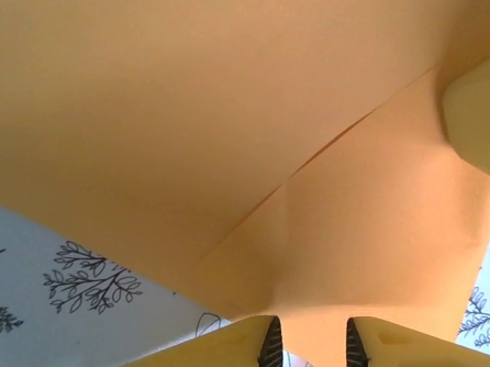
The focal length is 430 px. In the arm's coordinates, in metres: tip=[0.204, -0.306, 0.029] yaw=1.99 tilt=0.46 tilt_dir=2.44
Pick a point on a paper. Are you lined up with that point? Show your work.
Paper: at (314, 277)
Spot straight below the gripper: (292, 304)
Error right in the image ~ 0.006 m
Error up in the image ~ 0.006 m
Image right, in the arm's axes = (cos(yaw), sin(yaw)) = (cos(1.99), sin(1.99)) = (-0.407, 0.913)
Image up, in the arm's axes = (-sin(yaw), cos(yaw)) = (-0.913, -0.407)
Move = error right * image right + error up * image up = 0.006 * (-0.407, 0.913) + 0.006 * (-0.913, -0.407) = (-0.008, 0.003) m
Goal = tip + move = (0.204, -0.306) + (-0.008, 0.003) = (0.196, -0.303) m
Distance to move = sqrt((-0.008)**2 + 0.003**2) = 0.009 m
Lined up (within 0.02 m)? 0.009 < 0.02, so yes
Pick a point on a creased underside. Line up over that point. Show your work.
Creased underside: at (225, 78)
Spot straight below the gripper: (292, 304)
Error right in the image ~ -0.013 m
Error up in the image ~ 0.055 m
Image right, in the arm's axes = (cos(yaw), sin(yaw)) = (cos(1.99), sin(1.99)) = (-0.407, 0.913)
Image up, in the arm's axes = (-sin(yaw), cos(yaw)) = (-0.913, -0.407)
Move = error right * image right + error up * image up = -0.013 * (-0.407, 0.913) + 0.055 * (-0.913, -0.407) = (-0.045, -0.034) m
Goal = tip + move = (0.204, -0.306) + (-0.045, -0.034) = (0.159, -0.340) m
Distance to move = sqrt((-0.045)**2 + (-0.034)**2) = 0.056 m
Lined up before the move (within 0.02 m)? 0.056 >= 0.02, so no
